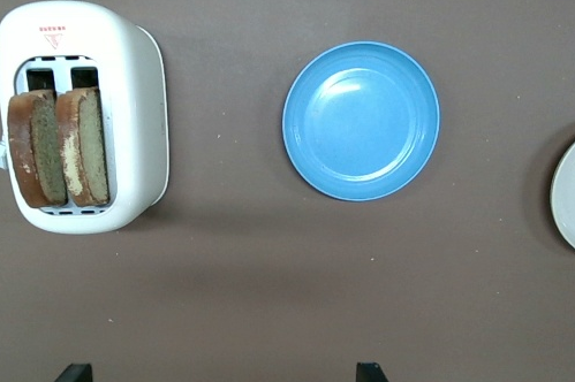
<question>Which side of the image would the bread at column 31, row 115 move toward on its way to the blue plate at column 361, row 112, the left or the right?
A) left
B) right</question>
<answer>B</answer>
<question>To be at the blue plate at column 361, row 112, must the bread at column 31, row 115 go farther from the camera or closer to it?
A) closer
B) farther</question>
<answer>B</answer>
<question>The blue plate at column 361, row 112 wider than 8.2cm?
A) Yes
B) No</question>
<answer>A</answer>
